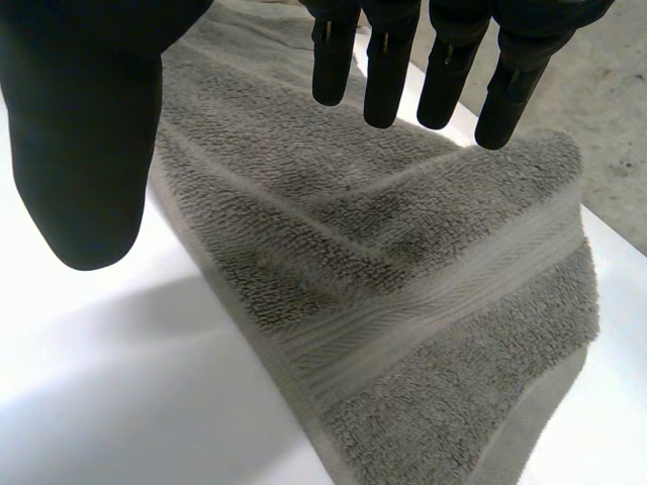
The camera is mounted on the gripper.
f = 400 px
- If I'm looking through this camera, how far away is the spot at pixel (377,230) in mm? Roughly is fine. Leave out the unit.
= 204
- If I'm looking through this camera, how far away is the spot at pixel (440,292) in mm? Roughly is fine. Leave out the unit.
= 200
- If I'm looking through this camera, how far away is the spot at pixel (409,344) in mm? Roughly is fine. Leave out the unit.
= 181
